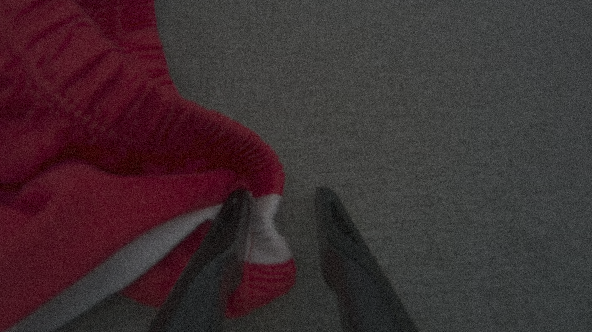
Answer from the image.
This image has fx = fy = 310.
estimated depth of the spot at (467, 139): 12.6 cm
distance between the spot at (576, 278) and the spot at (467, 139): 5.7 cm
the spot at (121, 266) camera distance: 7.6 cm
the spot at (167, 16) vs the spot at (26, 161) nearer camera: The spot at (26, 161)
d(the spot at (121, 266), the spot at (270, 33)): 11.6 cm
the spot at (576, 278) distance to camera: 10.4 cm
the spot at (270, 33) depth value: 14.5 cm
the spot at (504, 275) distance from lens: 10.1 cm
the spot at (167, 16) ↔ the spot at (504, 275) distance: 16.9 cm
